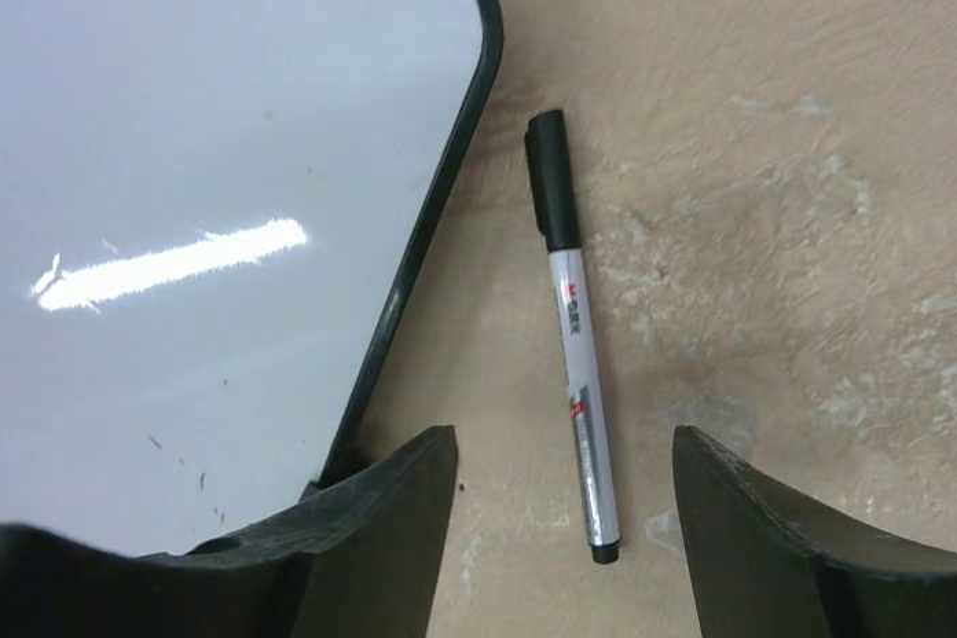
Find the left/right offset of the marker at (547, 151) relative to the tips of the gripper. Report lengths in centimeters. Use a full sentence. To line the gripper up with the marker, it needs to move 0.4 cm to the left.
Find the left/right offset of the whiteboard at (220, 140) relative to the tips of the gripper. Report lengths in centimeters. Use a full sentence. To line the gripper up with the whiteboard, it needs to move 8.6 cm to the left.
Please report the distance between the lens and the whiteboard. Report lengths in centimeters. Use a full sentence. The distance from the camera to the whiteboard is 14.9 cm.
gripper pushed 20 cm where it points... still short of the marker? No.
